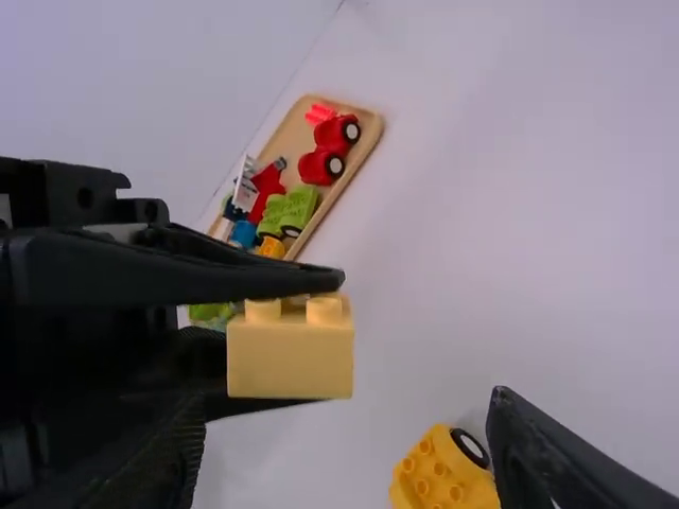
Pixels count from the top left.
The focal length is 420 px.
Question: Need to align with the pale yellow block at column 289, row 349: what's my horizontal and vertical correction? Measure in centimetres. Number only. Count left and up as positive.
Answer: (1.4, 0.7)

Question: What depth does the camera see the pale yellow block at column 289, row 349 at? Measure in centimetres. Number only.
Answer: 10.4

